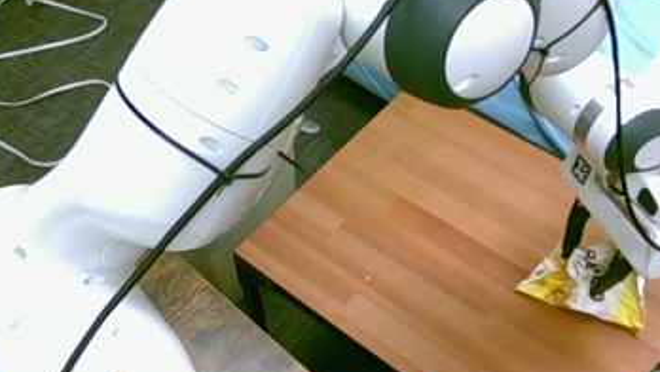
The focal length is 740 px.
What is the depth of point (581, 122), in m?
0.78
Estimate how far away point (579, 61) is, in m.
0.60
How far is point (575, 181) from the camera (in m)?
0.97
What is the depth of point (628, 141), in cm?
74.2
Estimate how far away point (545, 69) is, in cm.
60.1
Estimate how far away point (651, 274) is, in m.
0.85
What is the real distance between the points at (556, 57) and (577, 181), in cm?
42.9
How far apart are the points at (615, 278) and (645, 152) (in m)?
0.23
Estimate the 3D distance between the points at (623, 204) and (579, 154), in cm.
9.7
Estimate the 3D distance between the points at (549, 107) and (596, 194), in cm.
18.8
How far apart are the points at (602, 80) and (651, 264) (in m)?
0.23
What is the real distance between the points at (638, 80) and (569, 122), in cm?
8.0
